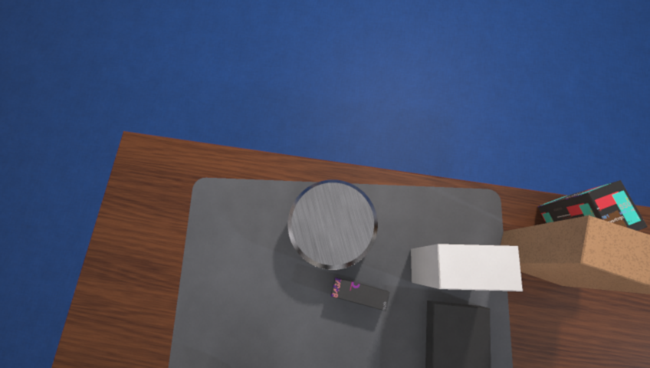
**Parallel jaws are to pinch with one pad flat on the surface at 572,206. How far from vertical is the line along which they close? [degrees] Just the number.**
90

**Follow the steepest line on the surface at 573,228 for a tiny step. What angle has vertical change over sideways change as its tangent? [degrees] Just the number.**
90

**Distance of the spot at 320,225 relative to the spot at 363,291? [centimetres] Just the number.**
7

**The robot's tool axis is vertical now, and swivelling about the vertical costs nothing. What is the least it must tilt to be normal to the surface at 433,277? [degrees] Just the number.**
90

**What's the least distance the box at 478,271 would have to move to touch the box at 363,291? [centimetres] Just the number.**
3

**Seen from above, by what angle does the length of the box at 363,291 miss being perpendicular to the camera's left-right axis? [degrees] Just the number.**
72

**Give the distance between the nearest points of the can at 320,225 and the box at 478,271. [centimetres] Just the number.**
4

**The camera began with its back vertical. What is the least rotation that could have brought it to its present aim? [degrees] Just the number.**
77

